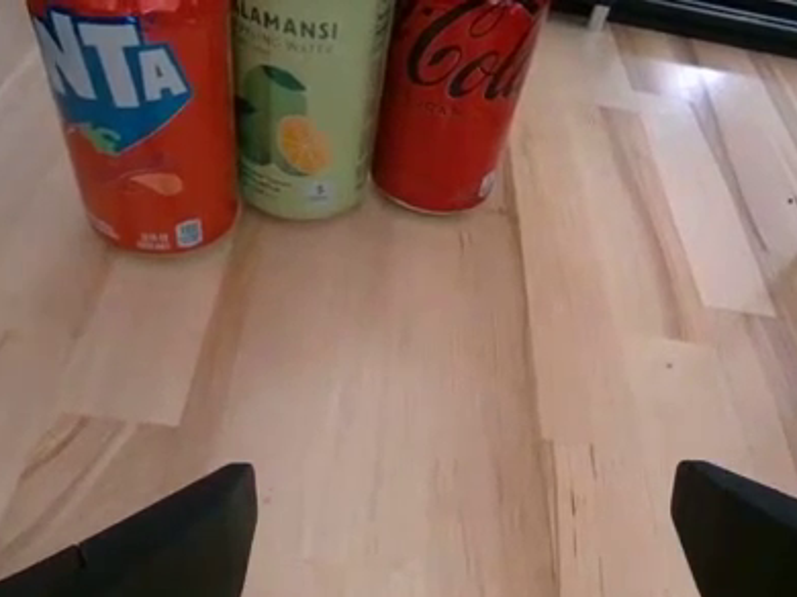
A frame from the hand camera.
Reading the photo left to right like a line of English text, do you come to the orange Fanta can at (135, 52) before or after the photo's centre?
A) before
B) after
Answer:
A) before
Should someone push the green Calamansi can at (307, 43) leftward, as the camera sees it, to bring it within the gripper's reach?
A) no
B) yes
Answer:
A) no
If the green Calamansi can at (307, 43) is going to bump into the red Coca-Cola can at (462, 39) by moving sideways, it has to move which way in the picture, left or right?
A) left
B) right
Answer:
B) right
If I poke the orange Fanta can at (135, 52) on its right side, will it slide toward the centre of the photo?
A) yes
B) no
Answer:
B) no
